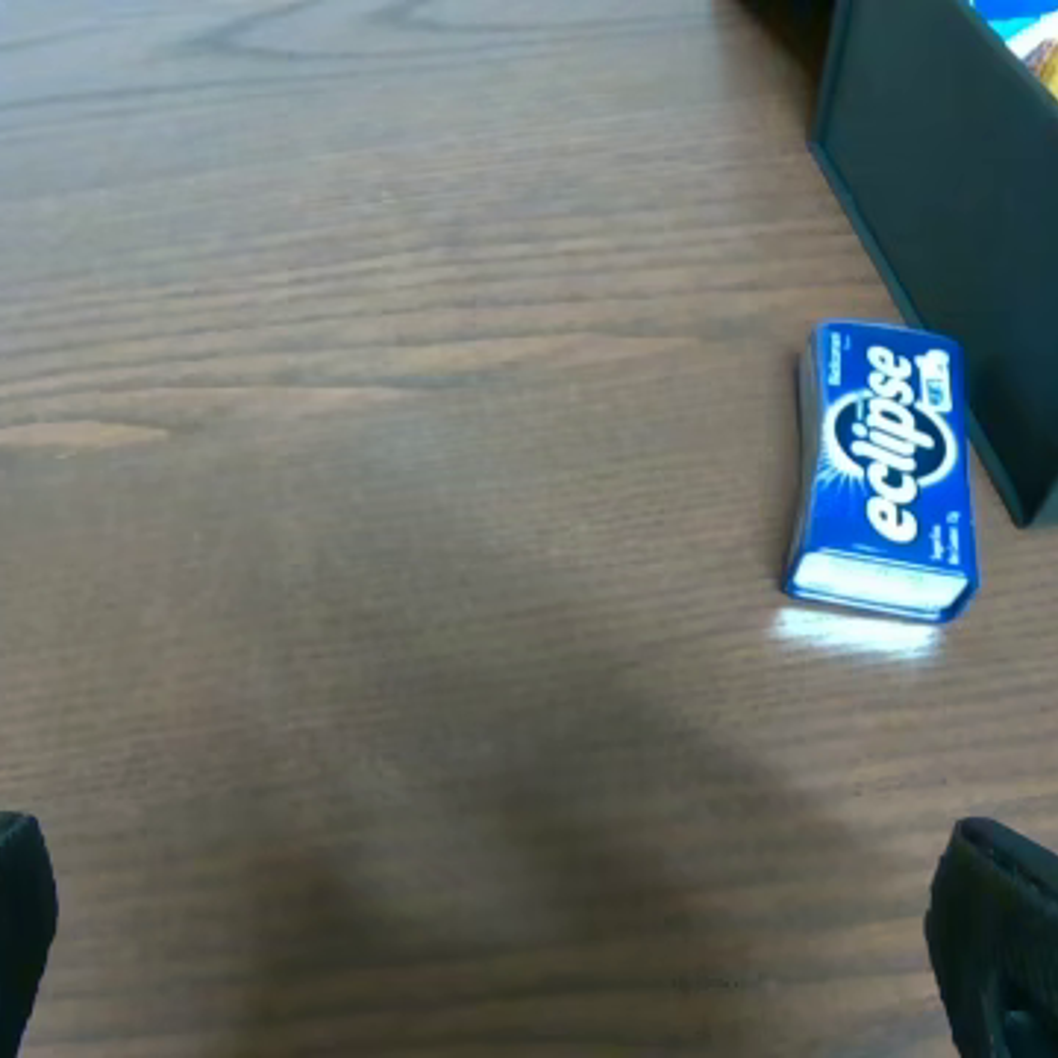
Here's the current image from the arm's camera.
The real width of the Eclipse gum pack at <886, 468> is roughly 37 millimetres.
